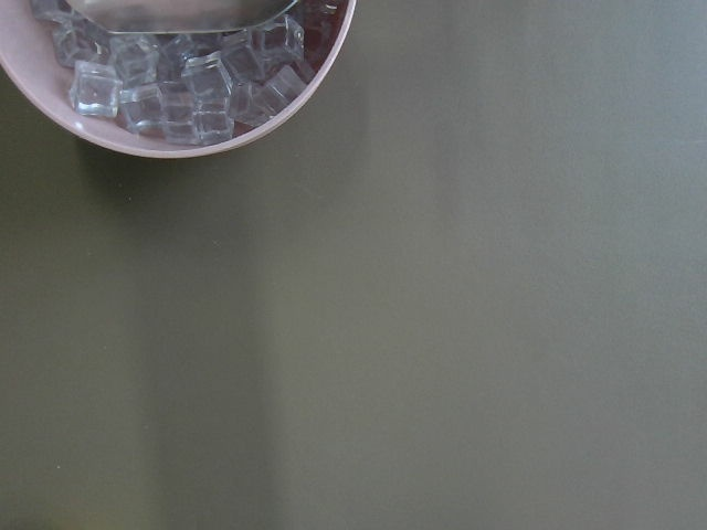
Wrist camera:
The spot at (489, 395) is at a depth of 37.6 centimeters.
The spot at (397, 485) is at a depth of 38.0 centimeters.
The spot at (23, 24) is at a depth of 28.8 centimeters.
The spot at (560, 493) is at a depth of 38.1 centimeters.
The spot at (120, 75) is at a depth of 30.1 centimeters.
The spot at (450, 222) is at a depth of 36.9 centimeters.
